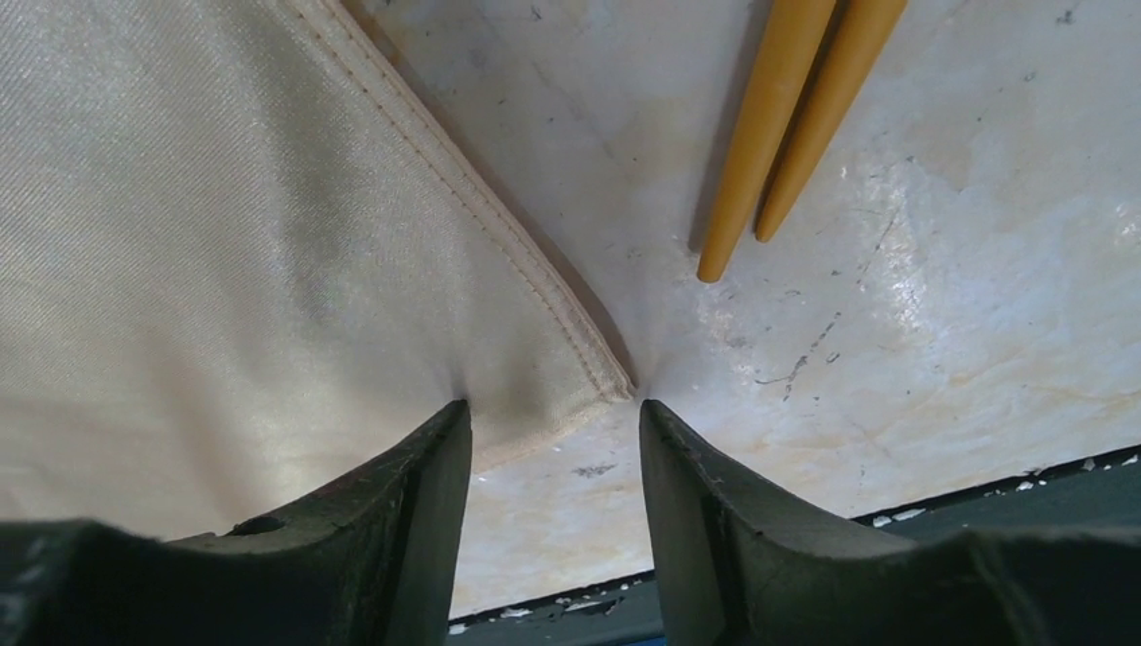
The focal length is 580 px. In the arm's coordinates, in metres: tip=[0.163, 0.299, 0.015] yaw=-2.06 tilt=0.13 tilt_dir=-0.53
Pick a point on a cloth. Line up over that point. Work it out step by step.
Cloth: at (279, 281)
Spot straight below the gripper: (555, 405)
Gap right in the picture ≈ -0.056 m
Gap up in the picture ≈ 0.042 m
Picture right, in the arm's axes = (cos(yaw), sin(yaw)) = (cos(-2.06), sin(-2.06)) = (-0.470, -0.883)
Picture up, in the arm's axes = (-sin(yaw), cos(yaw)) = (0.883, -0.470)
Move = gap right · picture right + gap up · picture up = -0.056 · (-0.470, -0.883) + 0.042 · (0.883, -0.470) = (0.063, 0.030) m
New position = tip + move = (0.163, 0.299) + (0.063, 0.030) = (0.226, 0.329) m
Length of the move = √(0.063² + 0.030²) = 0.070 m
Lined up before moving (within 0.02 m)? 0.070 ≥ 0.02, so no
